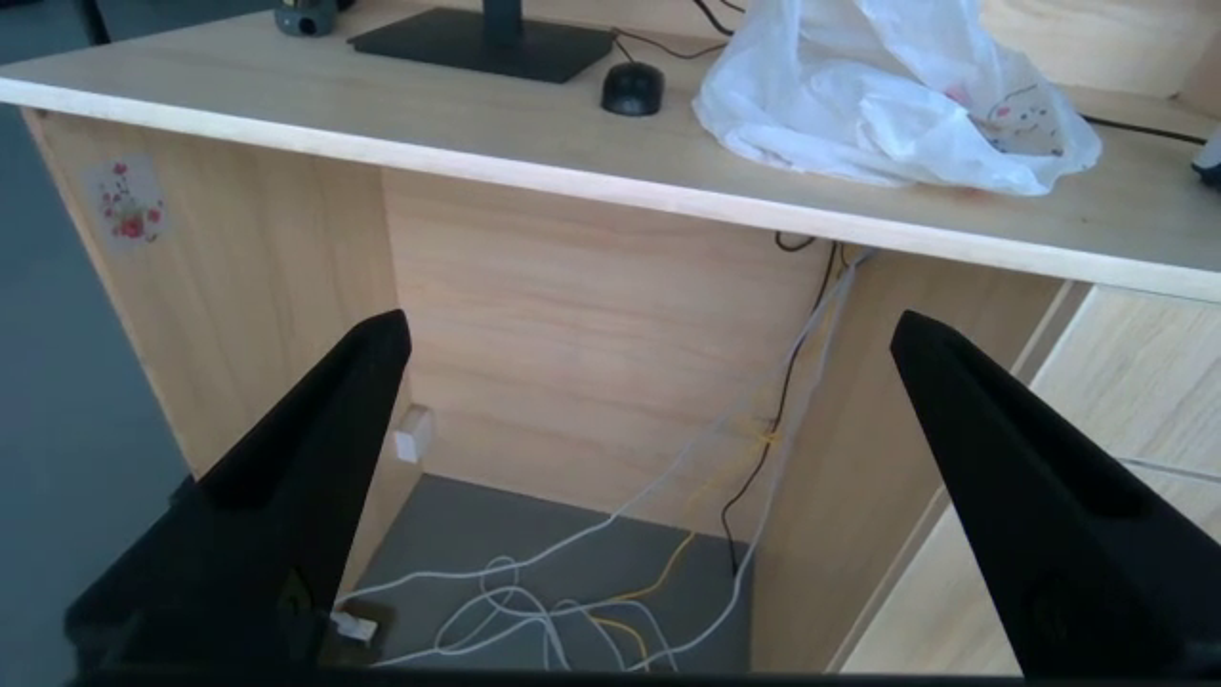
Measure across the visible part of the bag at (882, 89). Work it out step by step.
Real size: about 27.3 cm
Edges: (704, 76), (1072, 103)
Size in the image = sqrt((1072 - 704)^2 + (103 - 76)^2) = 369 px
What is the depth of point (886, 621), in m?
0.60
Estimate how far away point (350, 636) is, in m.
1.10
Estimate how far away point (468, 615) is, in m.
1.14
